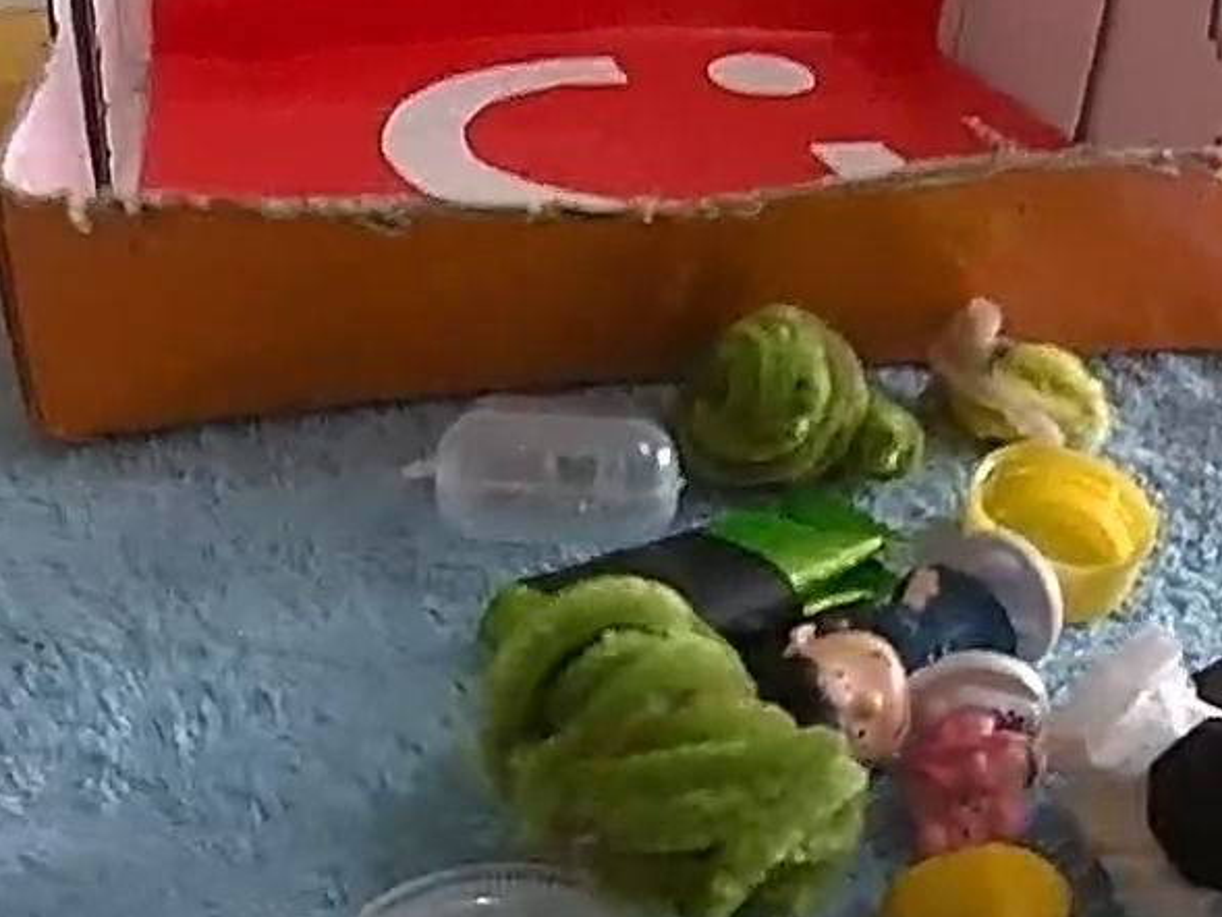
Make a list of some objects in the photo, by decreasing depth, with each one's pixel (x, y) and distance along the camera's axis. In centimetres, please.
green yarn ball: [783, 397]; 18.3 cm
clear plastic bottle: [542, 471]; 17.7 cm
small doll figurine: [971, 594]; 16.7 cm
small doll figurine: [969, 762]; 14.9 cm

